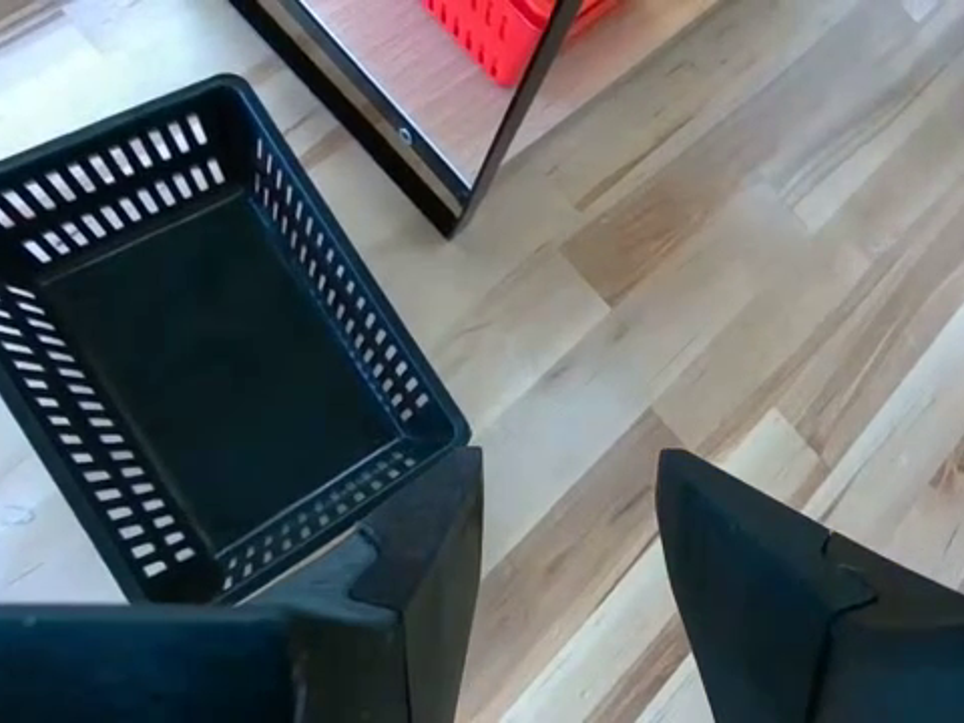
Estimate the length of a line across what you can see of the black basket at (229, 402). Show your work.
Real size ~ 11.1 cm
Edges: (25, 431), (338, 231)
Size in the image = sqrt((338 - 25)**2 + (431 - 231)**2) = 371 px
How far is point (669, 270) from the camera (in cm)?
31.6
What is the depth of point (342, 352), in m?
0.267
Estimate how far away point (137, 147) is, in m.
0.225
